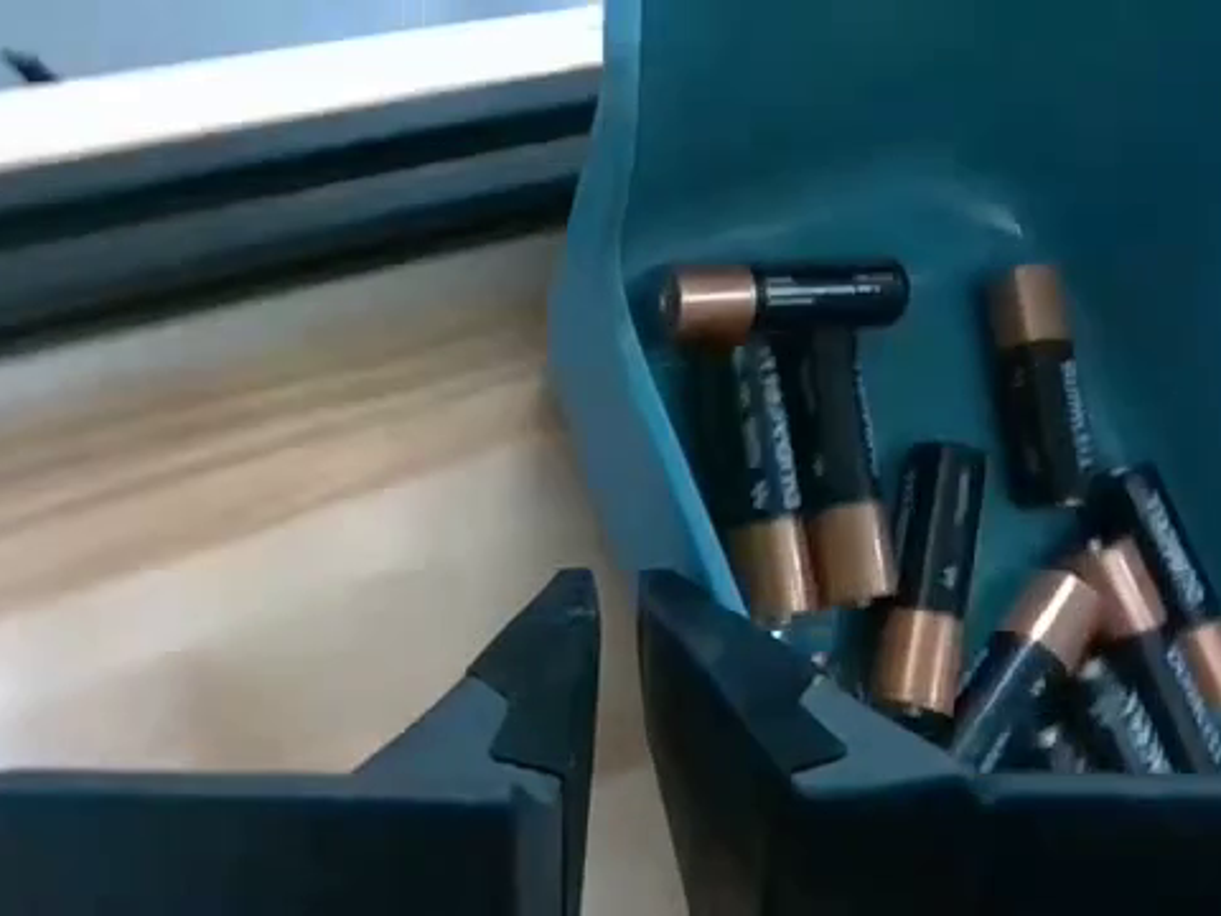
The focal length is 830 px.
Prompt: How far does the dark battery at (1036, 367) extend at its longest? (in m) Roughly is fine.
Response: 0.05 m.

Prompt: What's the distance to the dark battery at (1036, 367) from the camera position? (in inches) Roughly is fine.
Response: 6 in.

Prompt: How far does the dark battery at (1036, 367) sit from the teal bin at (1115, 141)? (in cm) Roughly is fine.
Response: 4 cm.

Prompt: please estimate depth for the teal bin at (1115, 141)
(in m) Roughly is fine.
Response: 0.15 m.

